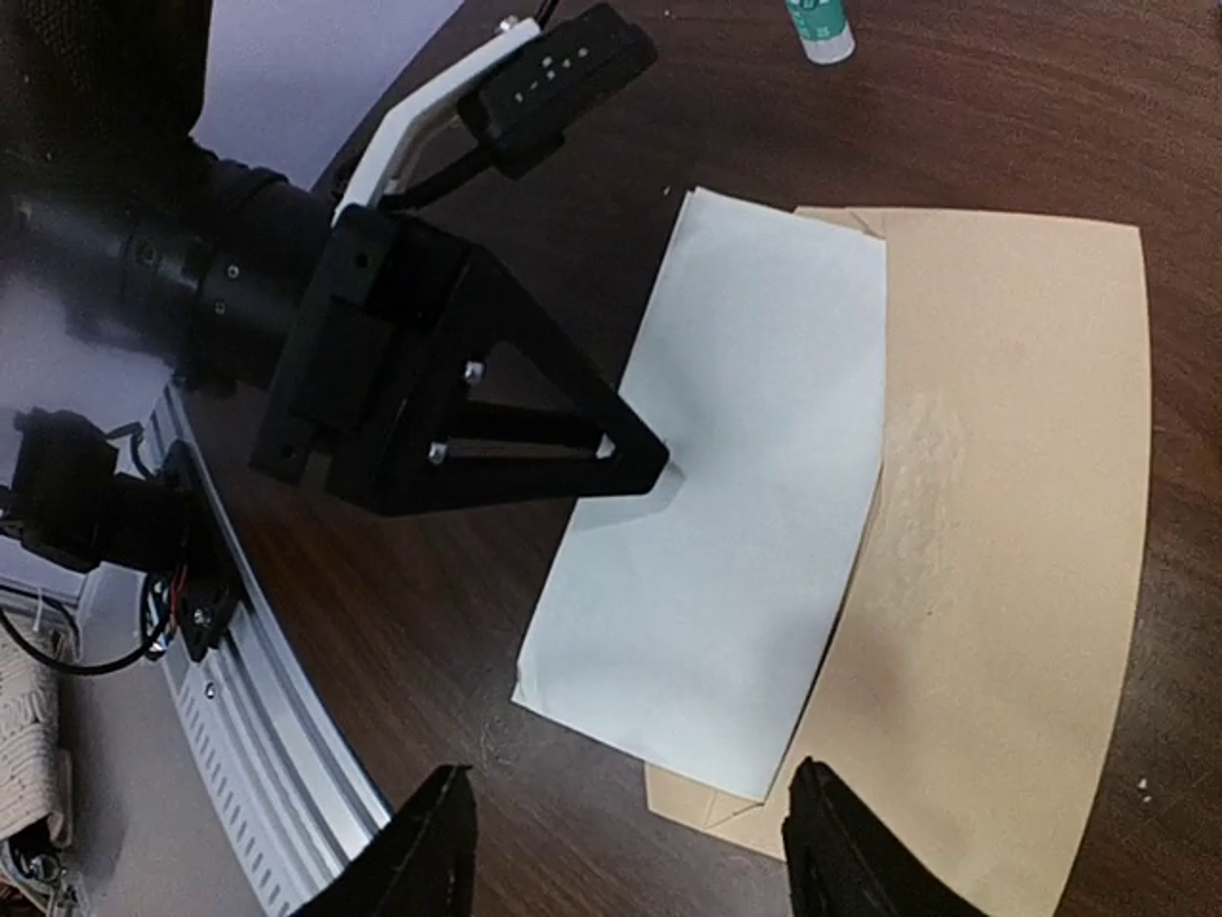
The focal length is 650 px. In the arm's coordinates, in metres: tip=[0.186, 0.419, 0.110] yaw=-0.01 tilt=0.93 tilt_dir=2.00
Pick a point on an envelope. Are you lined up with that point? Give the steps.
Envelope: at (965, 698)
Going straight down, the gripper lands at: (799, 753)
Gap right in the picture: about 0.049 m
Gap up in the picture: about 0.011 m
Picture right, in the arm's axes = (cos(yaw), sin(yaw)) = (cos(-0.01), sin(-0.01)) = (1.000, -0.010)
Picture up, in the arm's axes = (-sin(yaw), cos(yaw)) = (0.010, 1.000)
Move = gap right * picture right + gap up * picture up = 0.049 * (1.000, -0.010) + 0.011 * (0.010, 1.000) = (0.049, 0.011) m
Target = tip + move = (0.186, 0.419) + (0.049, 0.011) = (0.235, 0.430) m
Length of the move = sqrt(0.049^2 + 0.011^2) = 0.050 m
Lined up (within 0.02 m)? 0.050 >= 0.02, so no
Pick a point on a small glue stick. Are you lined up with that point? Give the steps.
Small glue stick: at (829, 27)
Going straight down, the gripper lands at: (799, 753)
Gap right in the picture: about 0.062 m
Gap up in the picture: about 0.277 m
Picture right, in the arm's axes = (cos(yaw), sin(yaw)) = (cos(-0.01), sin(-0.01)) = (1.000, -0.010)
Picture up, in the arm's axes = (-sin(yaw), cos(yaw)) = (0.010, 1.000)
Move = gap right * picture right + gap up * picture up = 0.062 * (1.000, -0.010) + 0.277 * (0.010, 1.000) = (0.065, 0.276) m
Target = tip + move = (0.186, 0.419) + (0.065, 0.276) = (0.251, 0.695) m
Length of the move = sqrt(0.065^2 + 0.276^2) = 0.284 m
Lined up (within 0.02 m)? 0.284 >= 0.02, so no
